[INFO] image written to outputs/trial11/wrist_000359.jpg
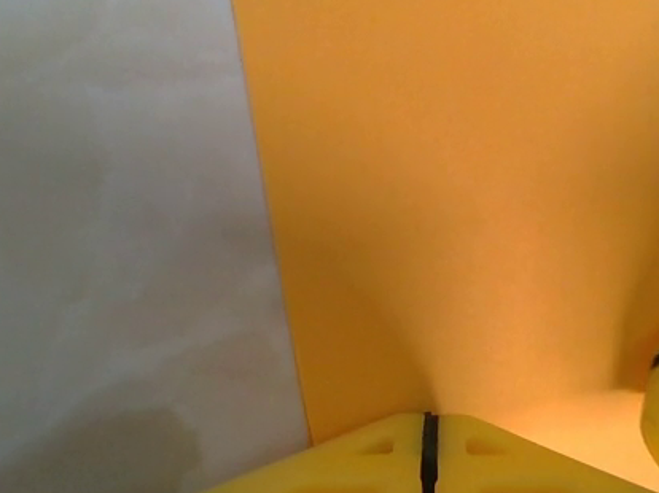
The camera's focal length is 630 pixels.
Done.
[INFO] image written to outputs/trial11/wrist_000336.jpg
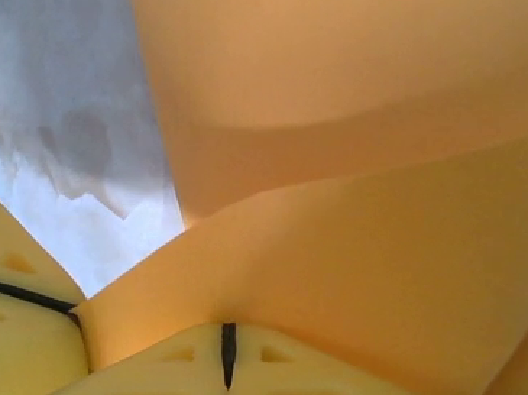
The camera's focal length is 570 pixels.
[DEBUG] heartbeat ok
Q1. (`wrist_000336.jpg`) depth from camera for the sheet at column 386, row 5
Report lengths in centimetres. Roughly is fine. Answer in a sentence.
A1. Along the camera's viewing axis, the sheet at column 386, row 5 is 8 centimetres out.

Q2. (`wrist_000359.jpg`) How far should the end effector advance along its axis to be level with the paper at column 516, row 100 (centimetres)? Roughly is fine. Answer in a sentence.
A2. Depth-wise, along the approach, the paper at column 516, row 100 lies in front of the fingers by 2 centimetres.

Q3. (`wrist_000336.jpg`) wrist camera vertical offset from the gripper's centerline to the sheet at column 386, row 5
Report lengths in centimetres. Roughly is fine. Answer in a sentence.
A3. In the end effector frame, the vertical misalignment between the approach axis and the sheet at column 386, row 5 is 5 centimetres up.

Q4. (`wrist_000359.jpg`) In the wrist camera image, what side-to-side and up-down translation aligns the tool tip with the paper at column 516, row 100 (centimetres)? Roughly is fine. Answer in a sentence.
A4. For the TCP to aim directly at the paper at column 516, row 100, the required in-plane correction is 1 centimetre right and 5 centimetres up.

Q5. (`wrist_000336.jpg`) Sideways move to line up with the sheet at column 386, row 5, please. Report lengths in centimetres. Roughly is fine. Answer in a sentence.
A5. Measured left/right from the fingertips, the sheet at column 386, row 5 sits 2 centimetres right.

